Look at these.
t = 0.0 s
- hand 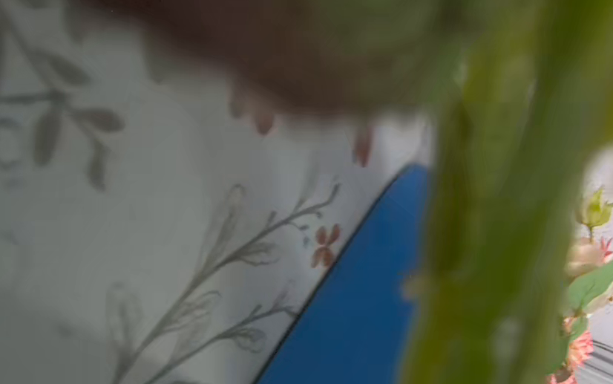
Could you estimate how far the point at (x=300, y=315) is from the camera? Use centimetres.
The camera is 11.3cm from the point at (x=300, y=315).
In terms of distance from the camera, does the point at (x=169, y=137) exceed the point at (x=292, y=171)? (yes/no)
No.
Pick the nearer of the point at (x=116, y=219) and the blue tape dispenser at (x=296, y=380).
The point at (x=116, y=219) is closest.
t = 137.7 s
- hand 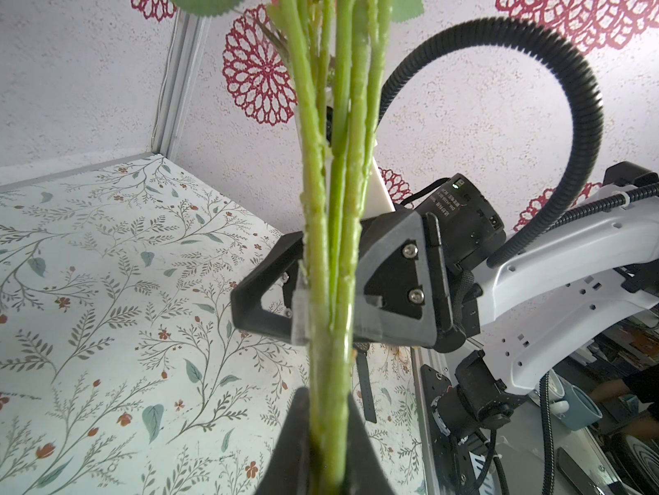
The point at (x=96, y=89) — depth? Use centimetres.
I'd say 47.6cm.
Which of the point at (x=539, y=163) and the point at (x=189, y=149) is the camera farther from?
The point at (x=189, y=149), by depth.
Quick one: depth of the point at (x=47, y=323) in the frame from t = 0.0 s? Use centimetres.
That's 6.9cm.
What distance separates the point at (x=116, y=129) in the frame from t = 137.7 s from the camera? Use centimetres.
About 55.4cm.
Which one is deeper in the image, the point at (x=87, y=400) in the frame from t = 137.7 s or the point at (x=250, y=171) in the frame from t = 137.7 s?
The point at (x=250, y=171) in the frame from t = 137.7 s is more distant.
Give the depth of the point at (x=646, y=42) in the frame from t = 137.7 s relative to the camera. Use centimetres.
The depth is 48.3cm.
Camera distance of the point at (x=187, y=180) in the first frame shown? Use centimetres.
I'd estimate 8.0cm.
